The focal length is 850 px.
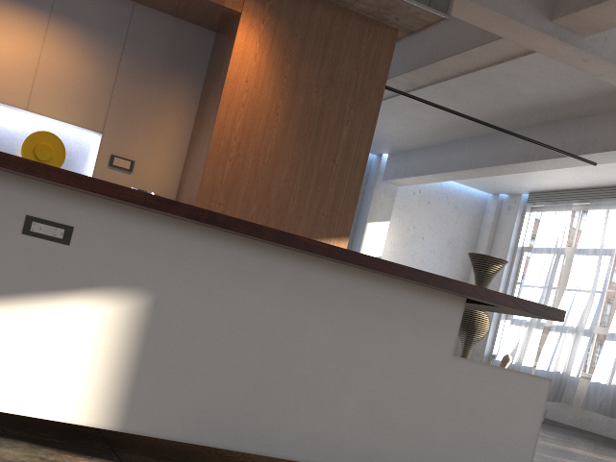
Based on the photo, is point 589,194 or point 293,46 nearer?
point 293,46

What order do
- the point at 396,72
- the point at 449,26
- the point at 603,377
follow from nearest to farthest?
the point at 449,26 → the point at 396,72 → the point at 603,377

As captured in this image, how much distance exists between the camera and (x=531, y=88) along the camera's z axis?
10.3 m

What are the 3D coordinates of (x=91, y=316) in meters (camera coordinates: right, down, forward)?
(-0.77, 0.30, 3.01)

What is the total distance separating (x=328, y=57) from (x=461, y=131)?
759 centimetres

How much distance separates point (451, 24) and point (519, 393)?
5.61m

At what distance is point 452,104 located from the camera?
11686 mm

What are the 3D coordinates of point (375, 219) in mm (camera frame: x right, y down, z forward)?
(1241, -207, 15794)

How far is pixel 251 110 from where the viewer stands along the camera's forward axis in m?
5.46

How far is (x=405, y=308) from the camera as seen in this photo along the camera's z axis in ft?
11.5

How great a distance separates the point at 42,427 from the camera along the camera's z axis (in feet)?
10.9

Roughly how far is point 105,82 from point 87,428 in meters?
2.82

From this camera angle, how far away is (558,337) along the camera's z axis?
46.4 feet

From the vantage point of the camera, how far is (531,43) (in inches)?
287

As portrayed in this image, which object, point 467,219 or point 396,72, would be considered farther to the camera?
point 467,219

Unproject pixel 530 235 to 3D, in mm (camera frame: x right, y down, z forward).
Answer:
(4215, 96, 16130)

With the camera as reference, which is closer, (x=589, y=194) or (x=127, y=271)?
(x=127, y=271)

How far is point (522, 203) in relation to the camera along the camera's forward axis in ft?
53.6

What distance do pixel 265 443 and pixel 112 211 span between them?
1059 millimetres

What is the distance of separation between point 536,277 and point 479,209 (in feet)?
7.62

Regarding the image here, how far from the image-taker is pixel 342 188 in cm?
570

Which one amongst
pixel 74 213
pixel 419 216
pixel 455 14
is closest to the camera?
pixel 74 213

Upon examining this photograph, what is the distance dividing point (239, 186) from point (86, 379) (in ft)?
8.48
